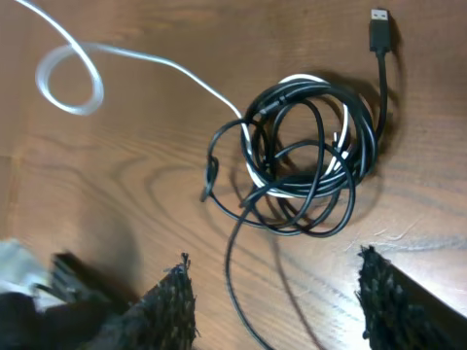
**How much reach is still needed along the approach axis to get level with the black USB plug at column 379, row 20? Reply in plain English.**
Close to 19.2 centimeters.

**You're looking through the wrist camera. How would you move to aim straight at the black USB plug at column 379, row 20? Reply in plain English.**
Move 8.5 centimeters to the right and 7.8 centimeters up.

